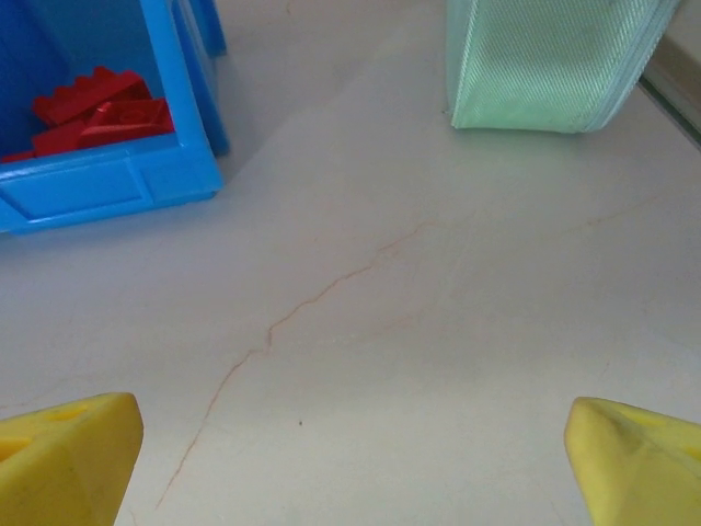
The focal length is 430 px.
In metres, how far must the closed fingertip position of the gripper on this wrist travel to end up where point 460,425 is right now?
0.106

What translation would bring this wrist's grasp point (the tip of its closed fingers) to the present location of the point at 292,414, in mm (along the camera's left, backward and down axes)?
(26, -96, 33)

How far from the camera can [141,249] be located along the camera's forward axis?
251mm

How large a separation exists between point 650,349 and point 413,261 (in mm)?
117

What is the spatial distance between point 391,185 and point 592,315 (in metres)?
0.131

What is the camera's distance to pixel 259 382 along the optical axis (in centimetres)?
19.9

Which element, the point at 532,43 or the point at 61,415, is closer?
the point at 61,415

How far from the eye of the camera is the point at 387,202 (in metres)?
0.259

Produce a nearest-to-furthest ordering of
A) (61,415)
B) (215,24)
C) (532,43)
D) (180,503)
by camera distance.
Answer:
(61,415), (180,503), (532,43), (215,24)

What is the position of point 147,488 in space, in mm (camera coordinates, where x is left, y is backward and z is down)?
(83, -176, 93)

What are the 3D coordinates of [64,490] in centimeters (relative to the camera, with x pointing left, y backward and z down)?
(4.7, -7.1, 3.8)

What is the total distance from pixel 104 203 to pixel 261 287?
3.90 inches

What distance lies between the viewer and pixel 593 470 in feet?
0.279

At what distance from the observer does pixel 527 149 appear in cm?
27.6

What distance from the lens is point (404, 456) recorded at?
0.177m

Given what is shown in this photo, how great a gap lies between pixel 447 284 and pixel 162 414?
150mm

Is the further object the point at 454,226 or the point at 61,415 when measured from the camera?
the point at 454,226

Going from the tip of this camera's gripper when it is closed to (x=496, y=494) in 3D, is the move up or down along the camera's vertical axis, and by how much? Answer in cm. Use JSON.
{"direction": "down", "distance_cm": 5.7}

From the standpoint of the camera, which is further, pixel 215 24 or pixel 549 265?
pixel 215 24

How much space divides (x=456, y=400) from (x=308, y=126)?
21.1 cm

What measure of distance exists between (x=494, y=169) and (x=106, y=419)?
0.814 feet

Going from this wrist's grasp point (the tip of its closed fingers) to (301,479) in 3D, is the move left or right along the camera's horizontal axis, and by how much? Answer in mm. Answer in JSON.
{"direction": "left", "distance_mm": 20}

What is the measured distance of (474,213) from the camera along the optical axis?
0.249 meters

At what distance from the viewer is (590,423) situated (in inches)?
3.38

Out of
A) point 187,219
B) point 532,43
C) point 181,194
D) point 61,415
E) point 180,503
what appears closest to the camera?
point 61,415

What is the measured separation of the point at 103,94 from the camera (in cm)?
28.5

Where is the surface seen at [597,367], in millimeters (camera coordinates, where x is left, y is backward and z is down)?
(-112, -192, 47)
